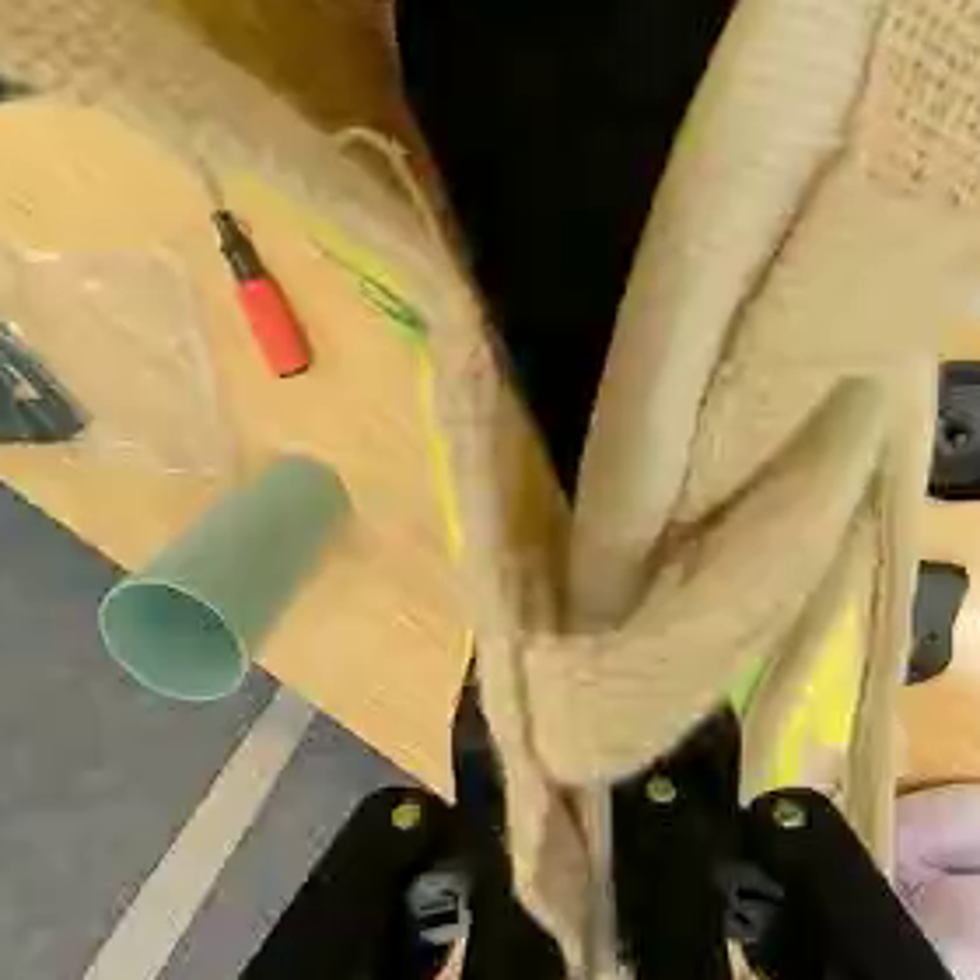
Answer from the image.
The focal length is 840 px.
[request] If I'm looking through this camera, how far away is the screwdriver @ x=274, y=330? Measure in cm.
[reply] Depth: 54.9 centimetres.
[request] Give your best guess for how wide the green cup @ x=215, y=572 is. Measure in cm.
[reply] Best guess: 7.7 centimetres.
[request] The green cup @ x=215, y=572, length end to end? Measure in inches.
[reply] That's around 7.2 inches.
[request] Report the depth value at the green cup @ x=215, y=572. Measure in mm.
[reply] 486 millimetres.
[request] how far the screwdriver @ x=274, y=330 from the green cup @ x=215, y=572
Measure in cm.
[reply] I'd say 16.4 centimetres.
